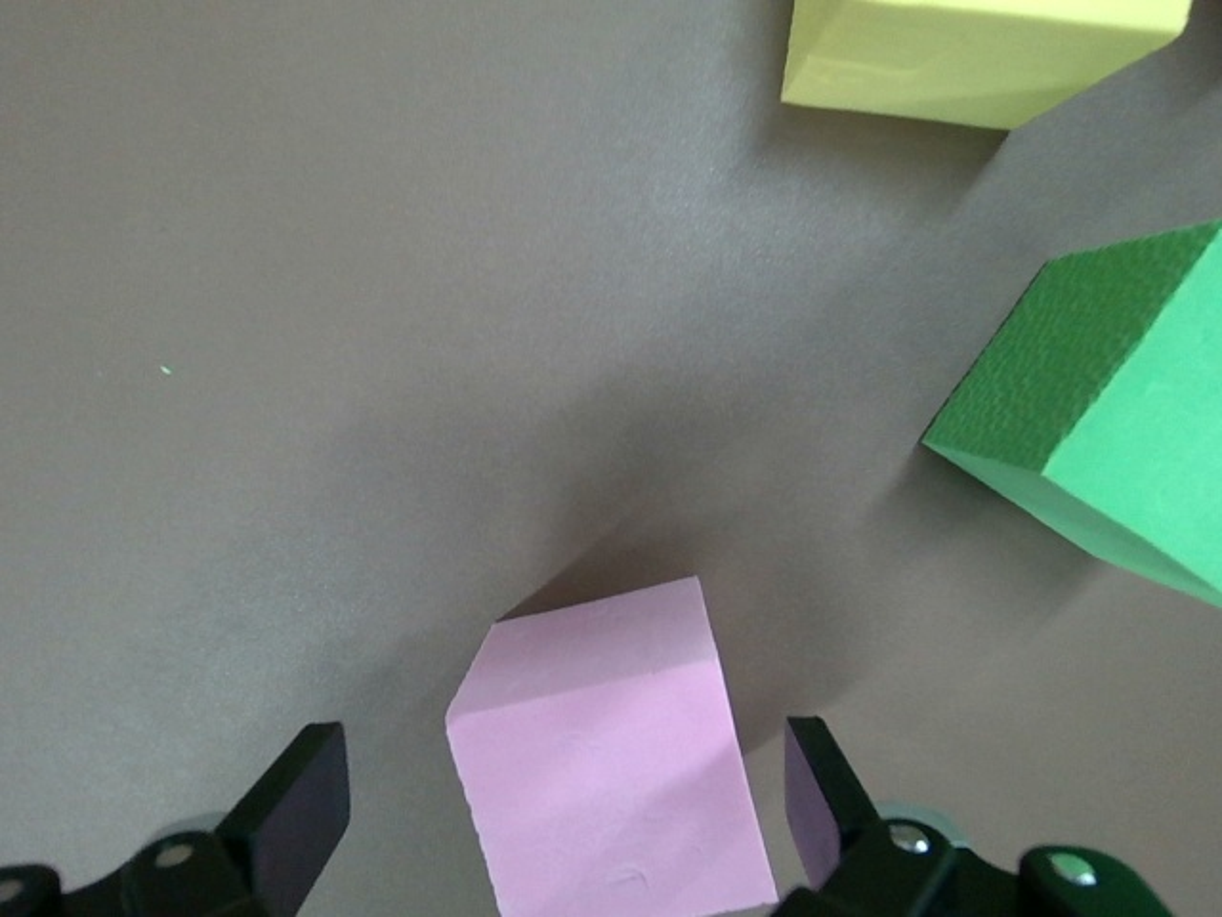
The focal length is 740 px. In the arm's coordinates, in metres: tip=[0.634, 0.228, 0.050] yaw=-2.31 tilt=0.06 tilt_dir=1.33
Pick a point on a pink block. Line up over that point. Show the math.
Pink block: at (587, 721)
Where the gripper would land: (567, 730)
Offset right in the image: about 0.005 m
Offset up in the image: about 0.006 m
Image right, in the arm's axes = (cos(yaw), sin(yaw)) = (cos(-2.31), sin(-2.31)) = (-0.674, -0.739)
Image up, in the arm's axes = (-sin(yaw), cos(yaw)) = (0.739, -0.674)
Move = offset right * image right + offset up * image up = 0.005 * (-0.674, -0.739) + 0.006 * (0.739, -0.674) = (0.001, -0.008) m
Goal = tip + move = (0.634, 0.228) + (0.001, -0.008) = (0.635, 0.220) m
Distance to move = sqrt(0.001^2 + (-0.008)^2) = 0.008 m
Lined up before the move (within 0.02 m)? 0.008 < 0.02, so yes
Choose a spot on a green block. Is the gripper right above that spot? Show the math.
Green block: at (1083, 415)
Where the gripper would land: (567, 730)
Offset right in the image: about 0.104 m
Offset up in the image: about 0.070 m
Image right, in the arm's axes = (cos(yaw), sin(yaw)) = (cos(-2.31), sin(-2.31)) = (-0.674, -0.739)
Image up, in the arm's axes = (-sin(yaw), cos(yaw)) = (0.739, -0.674)
Move = offset right * image right + offset up * image up = 0.104 * (-0.674, -0.739) + 0.070 * (0.739, -0.674) = (-0.018, -0.124) m
Goal = tip + move = (0.634, 0.228) + (-0.018, -0.124) = (0.616, 0.104) m
Distance to move = sqrt((-0.018)^2 + (-0.124)^2) = 0.125 m
Lined up (within 0.02 m)? 0.125 >= 0.02, so no
